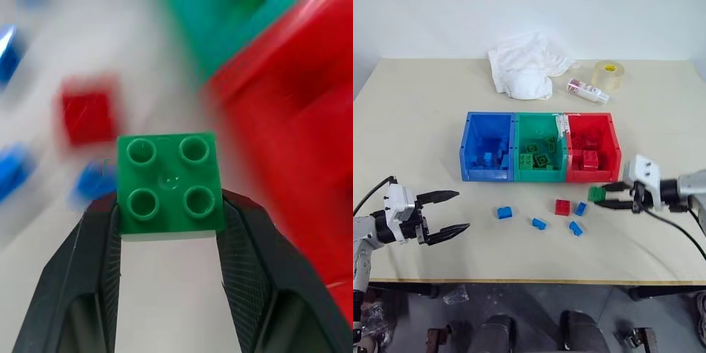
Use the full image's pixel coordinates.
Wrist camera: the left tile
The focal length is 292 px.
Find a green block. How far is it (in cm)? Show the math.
Position in the image: (171, 186)
Edge pixels: (117, 188), (220, 184)
Size in pixels = sqrt((220 - 117)^2 + (188 - 184)^2) = 103 px
True size: about 3.1 cm
Distance = focal length * true size / size in pixels = 292 * 3.1 / 103 = 8.8 cm
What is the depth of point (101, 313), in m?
0.061
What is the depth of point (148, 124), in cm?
17.2
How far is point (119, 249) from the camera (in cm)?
8.1
